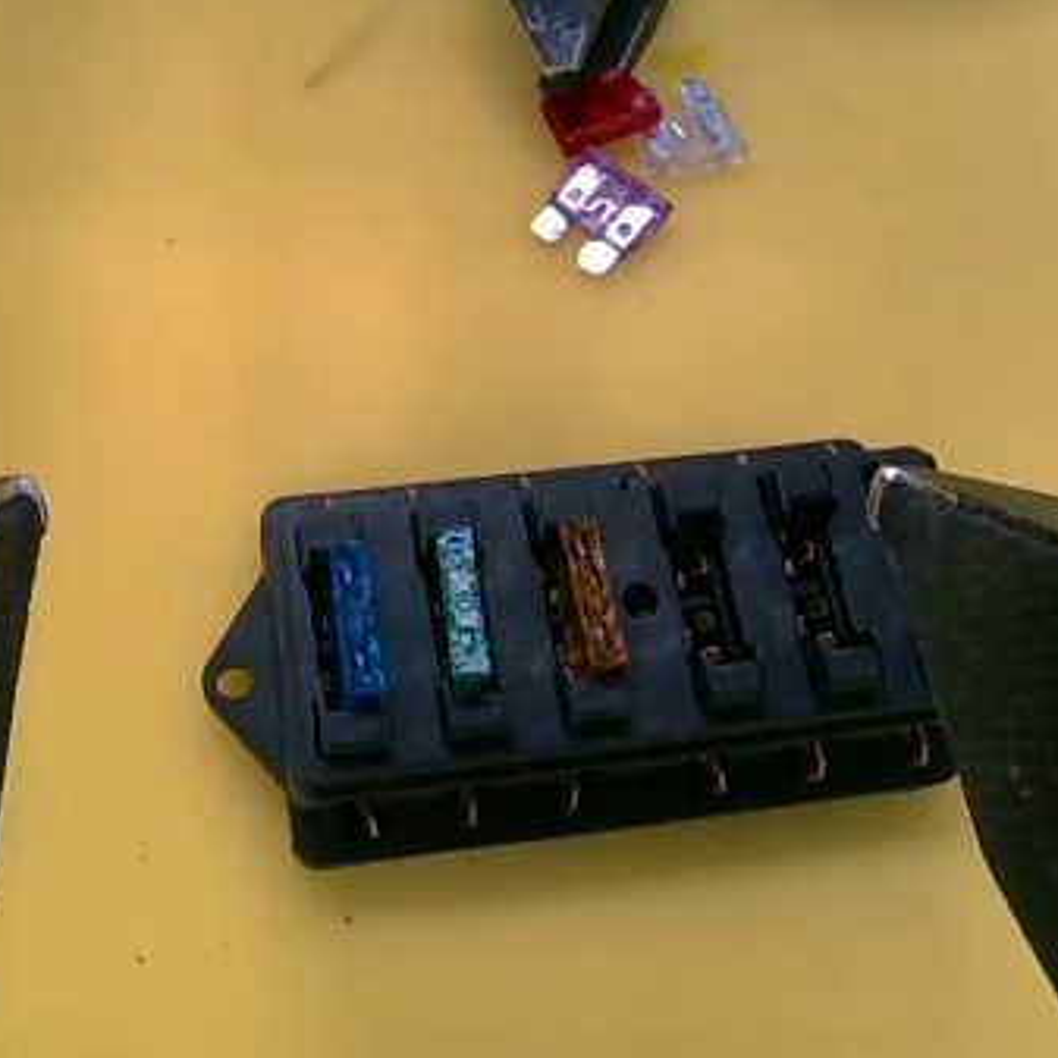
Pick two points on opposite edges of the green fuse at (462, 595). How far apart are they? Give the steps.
Real span ≈ 2.1 cm
Edge pixels: (456, 528), (473, 696)
Span in the image = √((473 - 456)² + (696 - 528)²) = 169 px
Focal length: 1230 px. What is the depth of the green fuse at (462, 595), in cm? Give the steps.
Distance from the camera = focal length × real span / span in the image = 1230 × 2.1 / 169 = 15.3 cm
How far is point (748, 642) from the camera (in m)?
0.15
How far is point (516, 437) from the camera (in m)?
0.20
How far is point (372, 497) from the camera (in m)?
0.17
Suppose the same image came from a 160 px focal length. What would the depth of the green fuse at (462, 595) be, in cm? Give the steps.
Distance from the camera = focal length × real span / span in the image = 160 × 2.1 / 169 = 2.0 cm
